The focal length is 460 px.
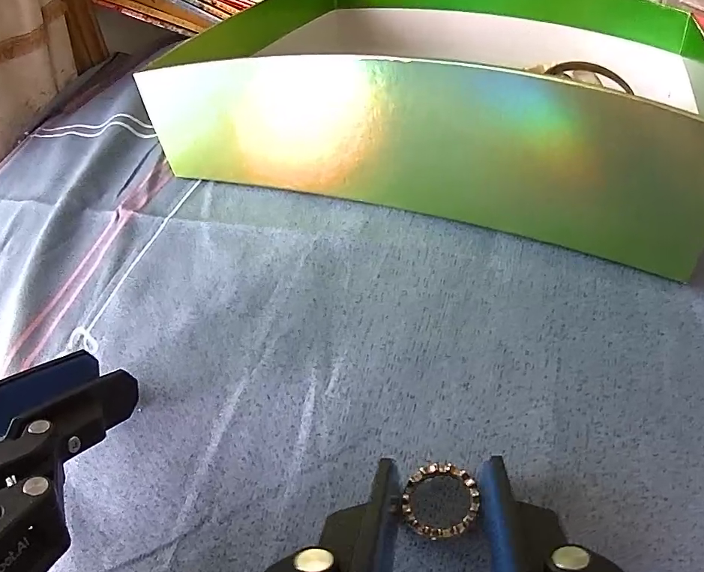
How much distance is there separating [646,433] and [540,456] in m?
0.04

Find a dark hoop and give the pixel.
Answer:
(590, 73)

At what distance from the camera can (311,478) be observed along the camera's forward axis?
130mm

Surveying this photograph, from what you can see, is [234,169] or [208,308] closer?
[208,308]

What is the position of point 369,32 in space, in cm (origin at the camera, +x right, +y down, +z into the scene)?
(0.5, -20.7, 33.7)

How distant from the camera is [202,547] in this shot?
12.0 centimetres

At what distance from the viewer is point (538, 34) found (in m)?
0.28

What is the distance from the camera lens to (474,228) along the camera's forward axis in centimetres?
18.9

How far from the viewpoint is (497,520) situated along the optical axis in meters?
0.08

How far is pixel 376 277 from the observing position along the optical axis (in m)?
0.18

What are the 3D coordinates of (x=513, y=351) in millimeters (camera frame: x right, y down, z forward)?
(53, 21, 146)

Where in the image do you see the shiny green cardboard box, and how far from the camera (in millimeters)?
(451, 161), 168 millimeters

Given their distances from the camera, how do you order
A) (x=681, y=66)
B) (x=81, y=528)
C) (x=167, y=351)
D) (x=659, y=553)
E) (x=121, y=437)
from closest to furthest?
1. (x=659, y=553)
2. (x=81, y=528)
3. (x=121, y=437)
4. (x=167, y=351)
5. (x=681, y=66)

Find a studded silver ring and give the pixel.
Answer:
(440, 500)

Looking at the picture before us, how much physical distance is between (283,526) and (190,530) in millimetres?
32

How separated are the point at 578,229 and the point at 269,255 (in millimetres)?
126

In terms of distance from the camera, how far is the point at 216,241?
21.3 centimetres

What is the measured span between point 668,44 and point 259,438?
335 millimetres

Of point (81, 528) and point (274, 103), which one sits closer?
point (81, 528)

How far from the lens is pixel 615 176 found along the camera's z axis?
0.445ft
